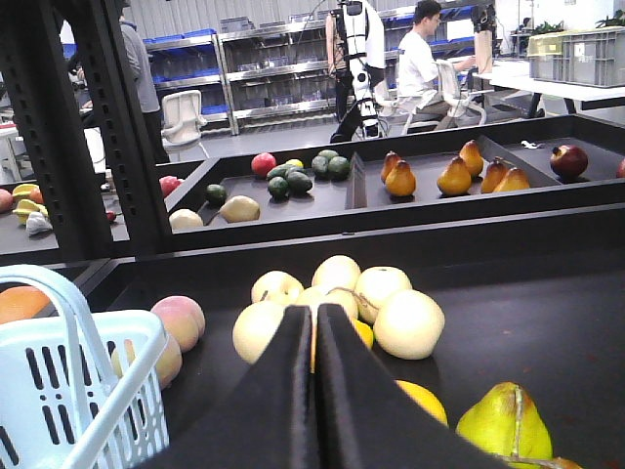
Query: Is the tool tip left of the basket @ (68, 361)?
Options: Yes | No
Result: No
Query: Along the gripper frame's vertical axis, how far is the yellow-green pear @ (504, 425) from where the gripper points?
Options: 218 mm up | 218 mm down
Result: 218 mm down
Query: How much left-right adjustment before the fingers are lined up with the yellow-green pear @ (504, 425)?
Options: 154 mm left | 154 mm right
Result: 154 mm right
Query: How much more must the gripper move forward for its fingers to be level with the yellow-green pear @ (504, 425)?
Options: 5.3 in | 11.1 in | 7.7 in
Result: 7.7 in
